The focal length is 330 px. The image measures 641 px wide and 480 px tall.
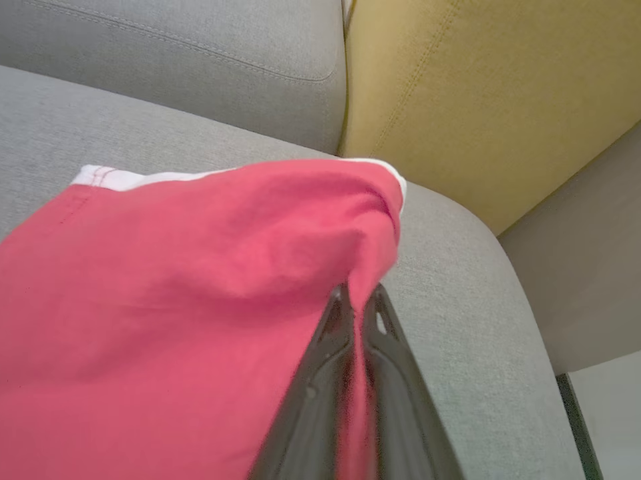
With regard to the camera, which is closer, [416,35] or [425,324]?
[425,324]

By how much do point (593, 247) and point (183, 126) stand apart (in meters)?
0.50

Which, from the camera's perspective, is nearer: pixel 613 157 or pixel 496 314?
pixel 496 314

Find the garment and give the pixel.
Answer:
(193, 267)

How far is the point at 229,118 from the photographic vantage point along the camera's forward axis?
43.0cm

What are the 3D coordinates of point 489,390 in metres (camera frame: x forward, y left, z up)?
(0.198, -0.110, -0.099)

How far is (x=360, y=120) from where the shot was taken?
0.45m

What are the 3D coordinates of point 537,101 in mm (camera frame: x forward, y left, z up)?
(345, -235, 152)

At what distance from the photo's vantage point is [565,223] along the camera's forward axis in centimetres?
44.7

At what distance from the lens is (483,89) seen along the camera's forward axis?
34.2cm

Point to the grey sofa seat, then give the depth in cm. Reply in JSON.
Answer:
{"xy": [461, 320], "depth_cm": 22.7}

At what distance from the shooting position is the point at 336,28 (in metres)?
0.55

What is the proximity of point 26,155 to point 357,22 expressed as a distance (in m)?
0.51

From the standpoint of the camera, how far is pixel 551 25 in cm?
28.9

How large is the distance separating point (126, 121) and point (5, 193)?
9.7 cm

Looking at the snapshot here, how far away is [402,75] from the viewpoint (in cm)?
37.2

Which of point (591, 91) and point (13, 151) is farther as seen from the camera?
point (591, 91)

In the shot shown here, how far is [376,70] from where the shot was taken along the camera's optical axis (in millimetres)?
422

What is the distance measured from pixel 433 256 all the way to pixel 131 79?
383 mm
